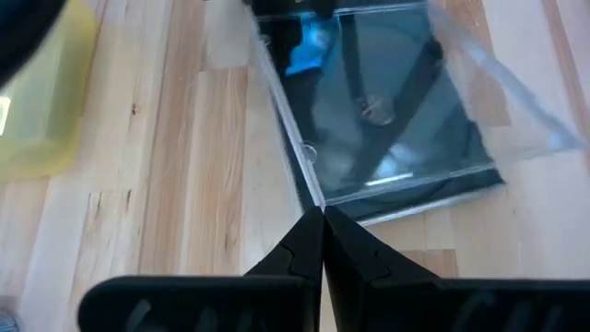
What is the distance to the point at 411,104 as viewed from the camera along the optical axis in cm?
20.5

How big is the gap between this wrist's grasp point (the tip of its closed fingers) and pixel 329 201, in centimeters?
7.9

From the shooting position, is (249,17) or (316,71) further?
(249,17)

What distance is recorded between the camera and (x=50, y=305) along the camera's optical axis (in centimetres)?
22.2

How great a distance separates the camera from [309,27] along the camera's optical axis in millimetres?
213

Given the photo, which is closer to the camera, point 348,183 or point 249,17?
point 348,183

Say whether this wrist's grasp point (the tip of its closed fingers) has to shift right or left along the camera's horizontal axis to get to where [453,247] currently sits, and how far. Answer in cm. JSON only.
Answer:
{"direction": "right", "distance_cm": 8.5}

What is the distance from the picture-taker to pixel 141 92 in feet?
0.874

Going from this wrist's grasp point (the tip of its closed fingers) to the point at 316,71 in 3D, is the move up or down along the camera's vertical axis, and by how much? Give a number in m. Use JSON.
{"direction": "up", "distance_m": 0.089}

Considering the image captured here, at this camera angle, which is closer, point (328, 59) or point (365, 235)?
point (365, 235)

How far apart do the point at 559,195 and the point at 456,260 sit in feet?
0.238

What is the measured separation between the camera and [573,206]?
0.174 m

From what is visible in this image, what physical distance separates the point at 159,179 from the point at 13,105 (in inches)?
4.54

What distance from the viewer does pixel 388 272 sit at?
6.0 centimetres

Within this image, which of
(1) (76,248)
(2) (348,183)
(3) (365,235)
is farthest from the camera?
(1) (76,248)

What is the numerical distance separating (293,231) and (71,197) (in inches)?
9.83

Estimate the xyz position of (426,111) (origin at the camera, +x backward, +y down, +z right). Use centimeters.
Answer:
(-20.3, -3.9, 8.8)

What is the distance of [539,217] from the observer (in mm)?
176

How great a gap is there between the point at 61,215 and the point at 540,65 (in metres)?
0.381

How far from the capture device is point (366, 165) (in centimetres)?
19.5

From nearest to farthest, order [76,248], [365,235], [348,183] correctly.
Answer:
[365,235] < [348,183] < [76,248]

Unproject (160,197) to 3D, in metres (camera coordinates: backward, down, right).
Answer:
(-0.231, 0.022, -0.106)

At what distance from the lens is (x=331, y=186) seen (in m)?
0.192

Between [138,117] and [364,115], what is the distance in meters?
0.192

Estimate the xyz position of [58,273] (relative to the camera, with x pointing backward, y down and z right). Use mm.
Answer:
(-229, 81, -185)

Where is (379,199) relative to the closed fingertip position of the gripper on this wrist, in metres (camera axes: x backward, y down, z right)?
(-0.078, 0.000, 0.042)

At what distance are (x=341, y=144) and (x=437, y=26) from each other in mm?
121
